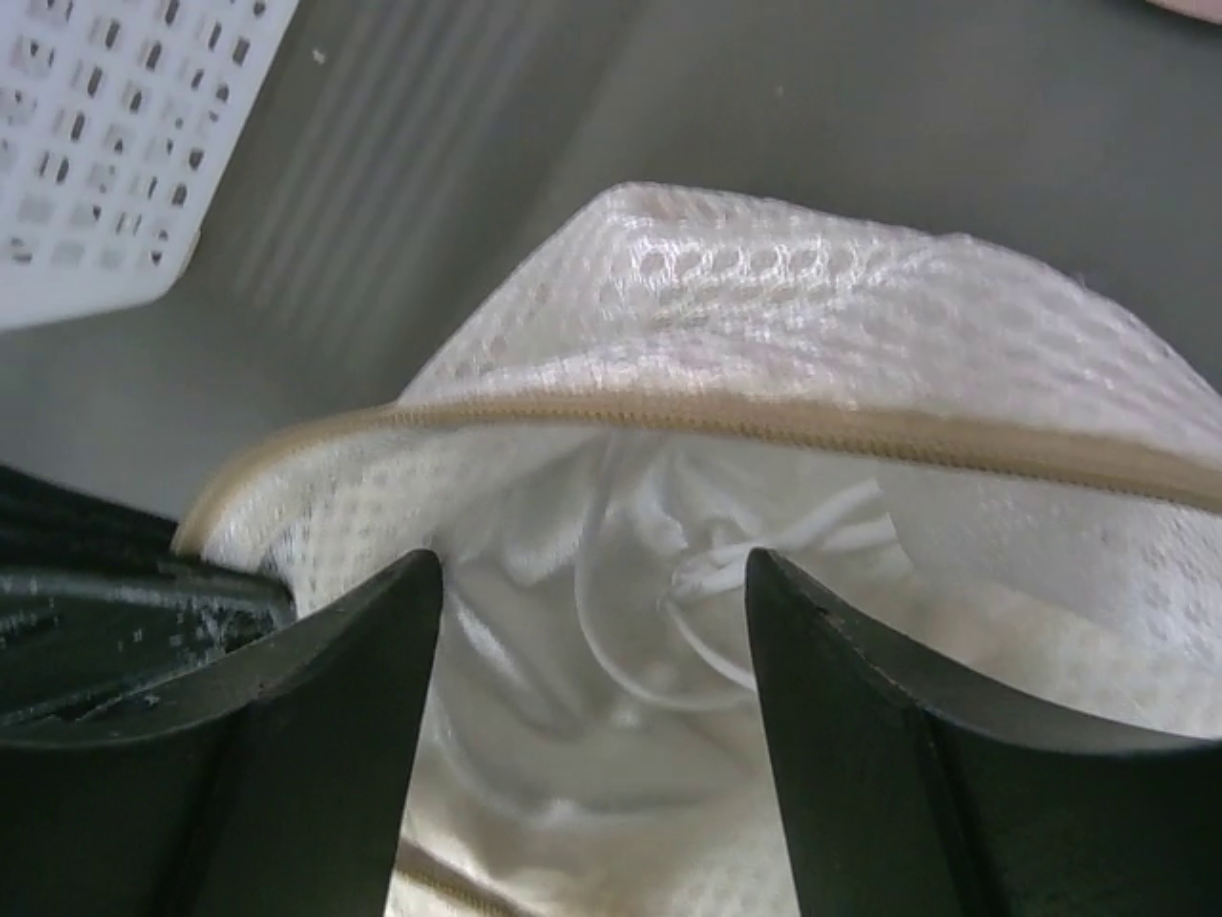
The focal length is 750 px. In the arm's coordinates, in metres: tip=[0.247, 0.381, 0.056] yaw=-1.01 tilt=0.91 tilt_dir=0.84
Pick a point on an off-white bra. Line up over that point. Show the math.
Off-white bra: at (661, 610)
Going straight down, the gripper lands at: (632, 550)
Offset right in the image ≈ 0.007 m
Offset up in the image ≈ -0.014 m
Image right, in the arm's axes = (cos(yaw), sin(yaw)) = (cos(-1.01), sin(-1.01)) = (0.532, -0.847)
Image up, in the arm's axes = (-sin(yaw), cos(yaw)) = (0.847, 0.532)
Move = offset right × image right + offset up × image up = 0.007 × (0.532, -0.847) + (-0.014) × (0.847, 0.532) = (-0.008, -0.013) m
Goal = tip + move = (0.247, 0.381) + (-0.008, -0.013) = (0.239, 0.368) m
Distance to move = √((-0.008)² + (-0.013)²) = 0.015 m
Lined up before the move (within 0.02 m)? 0.015 < 0.02, so yes
